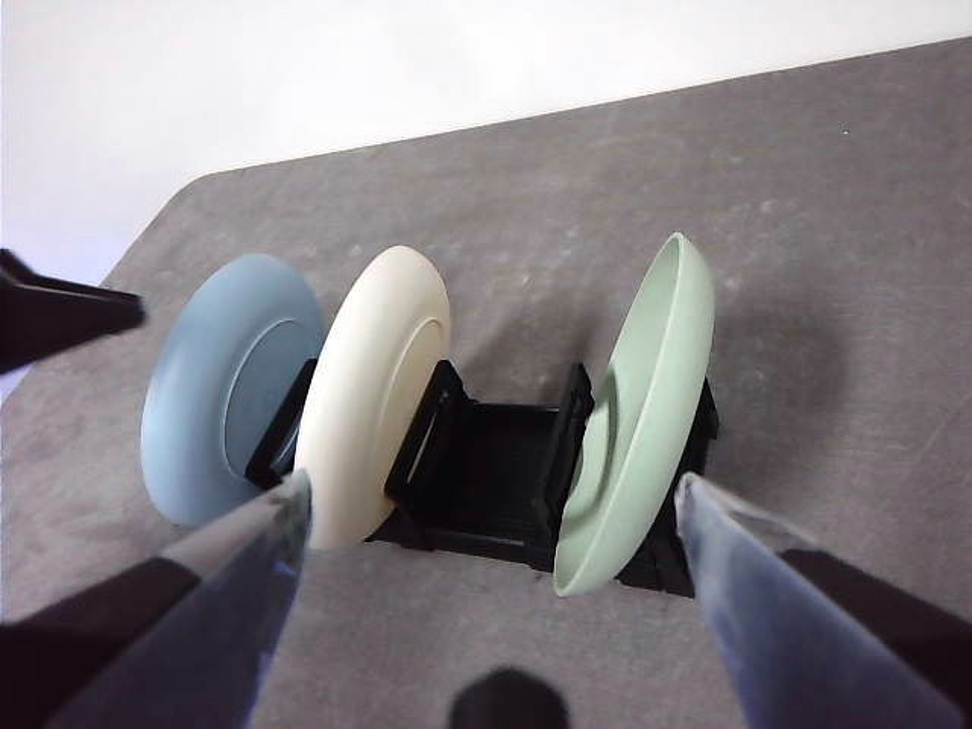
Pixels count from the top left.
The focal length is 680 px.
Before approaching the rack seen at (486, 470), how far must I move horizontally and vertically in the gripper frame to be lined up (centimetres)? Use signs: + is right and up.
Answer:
(-0.7, -17.9)
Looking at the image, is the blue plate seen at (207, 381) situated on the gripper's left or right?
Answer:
left
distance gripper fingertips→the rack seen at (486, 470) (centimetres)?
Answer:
36.4
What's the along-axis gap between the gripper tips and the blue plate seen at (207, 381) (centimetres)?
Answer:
27.4
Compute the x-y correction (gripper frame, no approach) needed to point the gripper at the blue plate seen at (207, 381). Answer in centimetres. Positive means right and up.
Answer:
(-17.8, -9.1)
